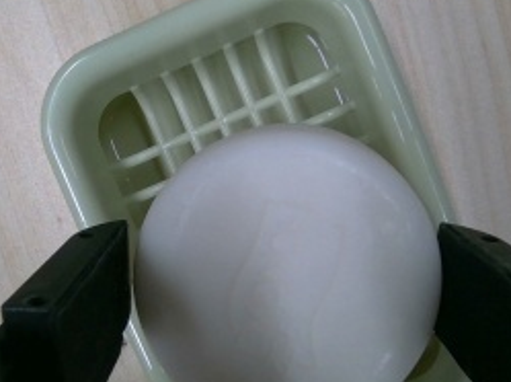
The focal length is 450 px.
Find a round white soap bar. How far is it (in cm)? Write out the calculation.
Pixel: (288, 276)
Opposite edges: (136, 278), (440, 278)
Span in pixels = 440 - 136 = 304 px
Actual span ~ 5.3 cm
Distance from the camera = focal length * actual span / span in pixels = 450 * 5.3 / 304 = 7.8 cm
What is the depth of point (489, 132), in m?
0.14
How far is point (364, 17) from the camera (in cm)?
10.1
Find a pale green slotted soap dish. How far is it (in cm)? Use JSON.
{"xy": [267, 54], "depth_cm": 12.0}
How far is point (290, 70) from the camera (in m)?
0.13
